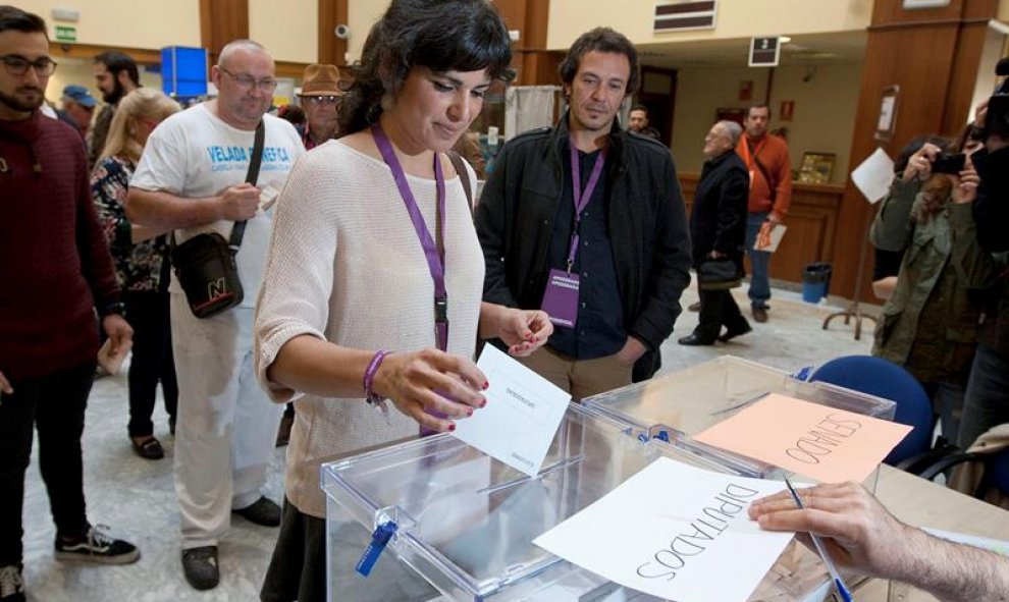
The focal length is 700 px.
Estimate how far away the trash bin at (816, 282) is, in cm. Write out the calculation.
Edge pixels: (819, 261), (811, 303)
Actual span ≈ 38.4 cm
Apparent span = √((819 − 811)² + (303 − 261)²) = 43 px
Distance = focal length × actual span ÷ apparent span = 700 × 38.4 ÷ 43 = 625.1 cm
